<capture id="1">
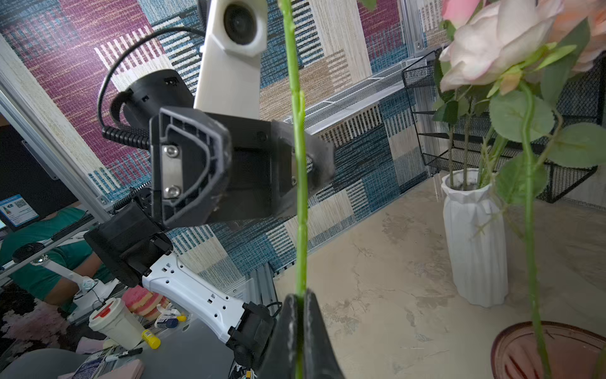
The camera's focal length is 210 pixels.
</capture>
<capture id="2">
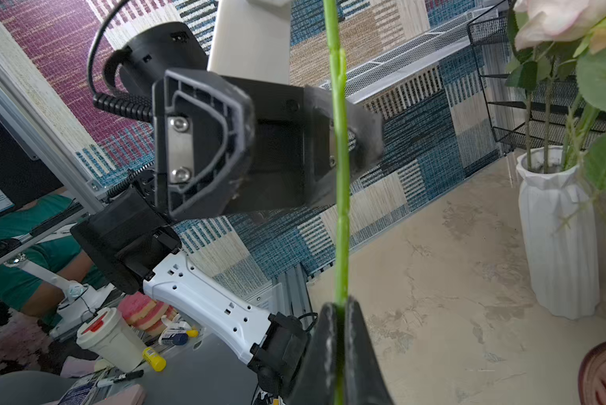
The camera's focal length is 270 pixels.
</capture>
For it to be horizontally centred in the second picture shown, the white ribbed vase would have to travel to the left.
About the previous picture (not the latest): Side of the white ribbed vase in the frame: right.
